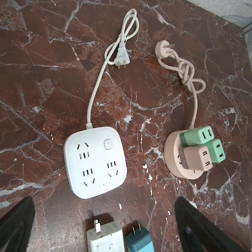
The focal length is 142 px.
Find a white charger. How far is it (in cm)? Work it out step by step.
Position in the image: (105, 237)
Opposite edges: (86, 235), (123, 235)
Size in pixels = 123 − 86 = 37 px
Actual size ≈ 5.7 cm
Distance = focal length × actual size ÷ size in pixels = 142 × 5.7 ÷ 37 = 21.9 cm
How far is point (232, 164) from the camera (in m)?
0.407
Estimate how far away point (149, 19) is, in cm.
37.1
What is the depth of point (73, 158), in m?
0.215
